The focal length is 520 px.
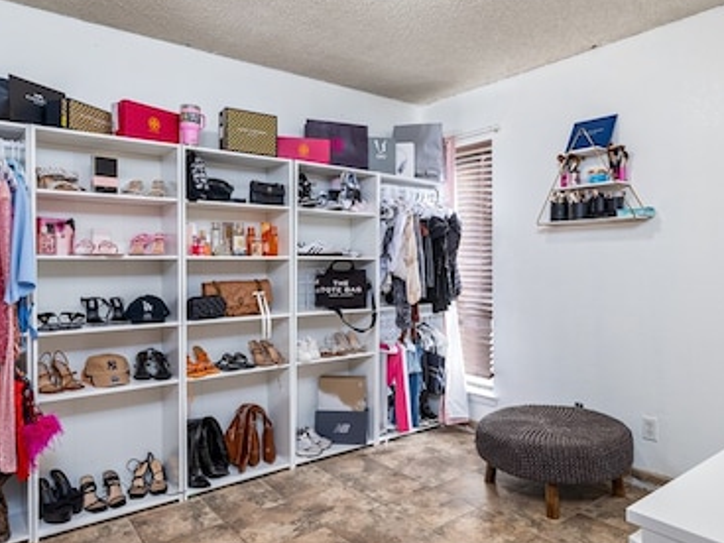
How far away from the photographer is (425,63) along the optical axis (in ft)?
11.7

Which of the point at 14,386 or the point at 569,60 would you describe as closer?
the point at 14,386

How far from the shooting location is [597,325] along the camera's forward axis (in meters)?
3.22

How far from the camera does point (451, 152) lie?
423 cm

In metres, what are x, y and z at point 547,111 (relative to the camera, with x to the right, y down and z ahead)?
(1.29, -1.11, 3.49)

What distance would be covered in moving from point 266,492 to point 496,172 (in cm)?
268

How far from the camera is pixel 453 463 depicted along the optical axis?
3371 millimetres

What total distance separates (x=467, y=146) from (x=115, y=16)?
2.52m

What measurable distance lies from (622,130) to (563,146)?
412 mm

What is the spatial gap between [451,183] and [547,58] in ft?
4.03

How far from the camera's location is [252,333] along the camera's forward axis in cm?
365

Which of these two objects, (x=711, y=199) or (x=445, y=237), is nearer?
(x=711, y=199)

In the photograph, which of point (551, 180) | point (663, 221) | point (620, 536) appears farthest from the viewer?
point (551, 180)

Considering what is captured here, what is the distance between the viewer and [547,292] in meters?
3.51

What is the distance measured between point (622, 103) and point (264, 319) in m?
2.59

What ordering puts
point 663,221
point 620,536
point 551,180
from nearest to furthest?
point 620,536, point 663,221, point 551,180

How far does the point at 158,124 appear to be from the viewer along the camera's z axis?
303cm

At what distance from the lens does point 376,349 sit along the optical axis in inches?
150

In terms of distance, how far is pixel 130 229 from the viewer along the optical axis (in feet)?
10.4

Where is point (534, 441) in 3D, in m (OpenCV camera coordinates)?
(0.90, 0.88, 2.66)

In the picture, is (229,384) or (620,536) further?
(229,384)

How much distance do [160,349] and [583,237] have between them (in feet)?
8.96

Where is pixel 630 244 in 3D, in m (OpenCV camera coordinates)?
(1.64, -0.16, 3.04)
